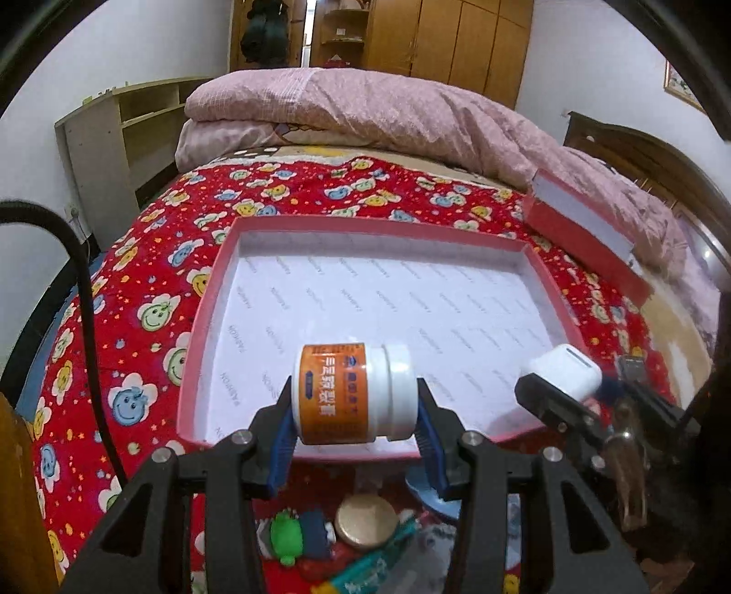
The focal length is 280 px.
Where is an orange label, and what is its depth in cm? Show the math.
Pixel: (352, 392)
Edge pixels: (299, 395), (367, 392)
Apparent size = √((367 - 299)² + (395 - 392)²) = 68 px
Real size ≈ 2.3 cm
Depth = focal length · real size / apparent size = 280 · 2.3 / 68 = 9.5 cm
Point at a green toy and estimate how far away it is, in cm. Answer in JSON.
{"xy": [286, 532], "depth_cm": 10.1}
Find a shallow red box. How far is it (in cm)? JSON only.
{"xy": [208, 292], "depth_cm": 16.1}
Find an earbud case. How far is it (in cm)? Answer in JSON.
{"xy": [564, 373], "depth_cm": 12.2}
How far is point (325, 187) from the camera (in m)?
0.357
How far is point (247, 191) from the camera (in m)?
0.331
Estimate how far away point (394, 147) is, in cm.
57.7
